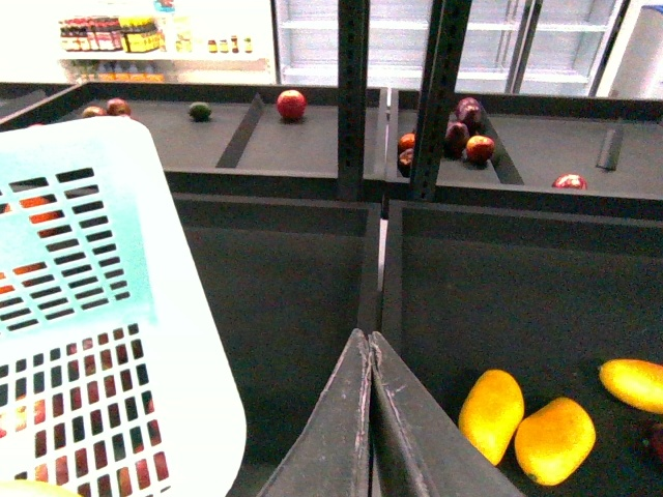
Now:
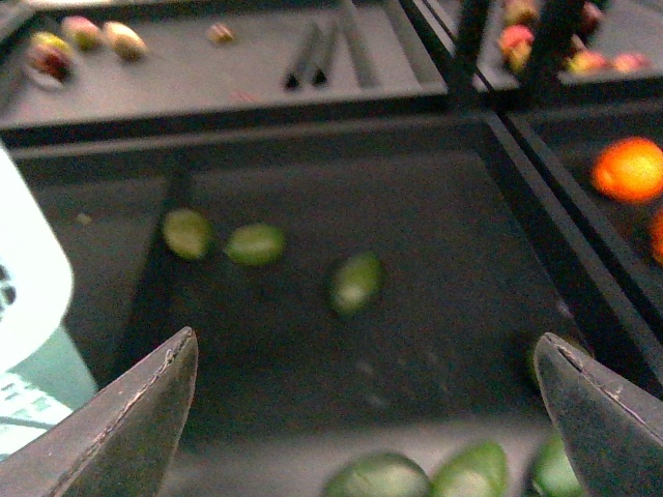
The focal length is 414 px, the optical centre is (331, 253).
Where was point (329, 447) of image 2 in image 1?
out of view
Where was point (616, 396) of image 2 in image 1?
on the gripper
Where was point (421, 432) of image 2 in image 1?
out of view
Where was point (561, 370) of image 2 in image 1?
on the gripper
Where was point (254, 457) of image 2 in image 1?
out of view
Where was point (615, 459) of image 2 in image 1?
on the gripper
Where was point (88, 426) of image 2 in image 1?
on the gripper
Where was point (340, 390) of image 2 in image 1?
out of view
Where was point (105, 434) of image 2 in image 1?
on the gripper
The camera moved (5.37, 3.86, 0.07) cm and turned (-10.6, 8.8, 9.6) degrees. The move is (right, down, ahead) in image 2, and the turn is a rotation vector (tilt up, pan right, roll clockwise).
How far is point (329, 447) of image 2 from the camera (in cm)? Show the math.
In image 1: out of view, so can't triangulate
Depth by eye ~ 43.4 cm
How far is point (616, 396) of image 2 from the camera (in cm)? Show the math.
In image 1: it moves with the camera, so can't triangulate
Depth by eye ~ 7.5 cm
